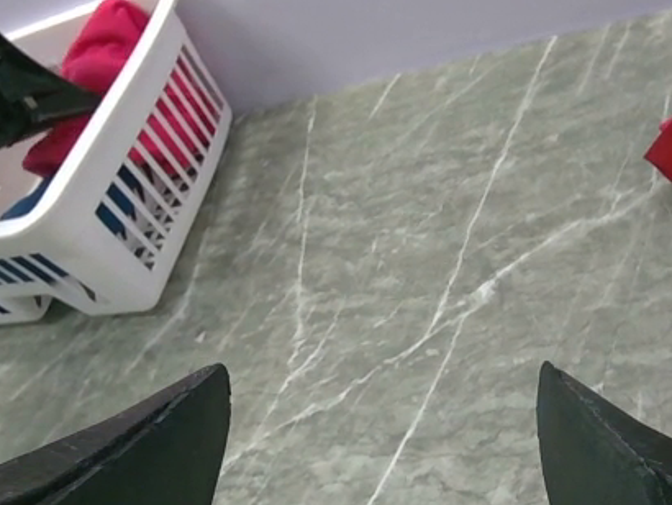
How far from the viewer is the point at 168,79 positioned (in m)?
0.579

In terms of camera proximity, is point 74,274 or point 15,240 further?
point 74,274

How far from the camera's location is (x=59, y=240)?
0.470 metres

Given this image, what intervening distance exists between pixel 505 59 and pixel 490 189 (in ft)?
0.520

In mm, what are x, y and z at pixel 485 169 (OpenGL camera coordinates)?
(117, 64, -496)

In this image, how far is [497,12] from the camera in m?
0.567

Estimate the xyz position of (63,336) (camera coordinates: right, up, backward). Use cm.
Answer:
(-24.7, -7.8, -60.9)

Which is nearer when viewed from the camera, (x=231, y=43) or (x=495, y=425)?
(x=495, y=425)

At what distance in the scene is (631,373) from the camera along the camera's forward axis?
0.341 meters

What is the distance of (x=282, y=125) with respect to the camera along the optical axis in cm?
66.9

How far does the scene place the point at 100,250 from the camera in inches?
19.67

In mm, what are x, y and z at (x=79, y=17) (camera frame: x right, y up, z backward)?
(-250, 230, -678)

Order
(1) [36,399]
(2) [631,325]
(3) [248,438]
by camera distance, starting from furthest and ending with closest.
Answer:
(1) [36,399] > (3) [248,438] > (2) [631,325]

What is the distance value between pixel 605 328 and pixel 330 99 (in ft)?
1.278

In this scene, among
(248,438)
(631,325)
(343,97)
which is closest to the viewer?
(631,325)

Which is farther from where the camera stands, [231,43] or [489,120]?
[231,43]

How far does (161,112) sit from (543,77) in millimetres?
329

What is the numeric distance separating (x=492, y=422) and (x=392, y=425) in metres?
0.064

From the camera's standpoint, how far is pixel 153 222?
21.68 inches

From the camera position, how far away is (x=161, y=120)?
22.47 inches

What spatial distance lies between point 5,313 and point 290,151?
0.301 m

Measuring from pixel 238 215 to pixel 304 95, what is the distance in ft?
0.532

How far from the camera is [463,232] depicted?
0.466 metres
